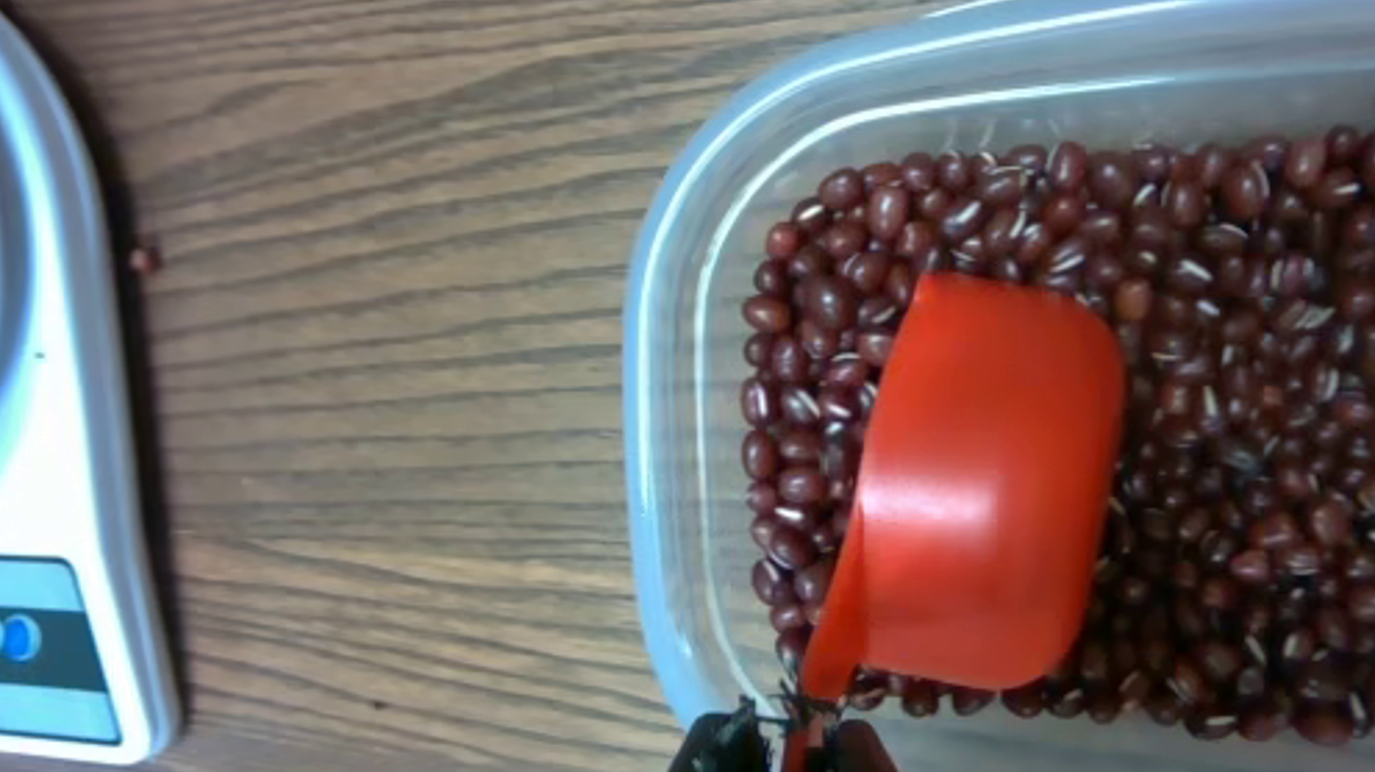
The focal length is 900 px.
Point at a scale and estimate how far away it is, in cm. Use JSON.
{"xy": [51, 662], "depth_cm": 24.3}
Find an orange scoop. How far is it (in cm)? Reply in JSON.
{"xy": [959, 595], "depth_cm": 12.4}
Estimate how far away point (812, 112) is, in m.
0.18
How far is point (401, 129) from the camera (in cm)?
21.6
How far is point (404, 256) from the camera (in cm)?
22.0
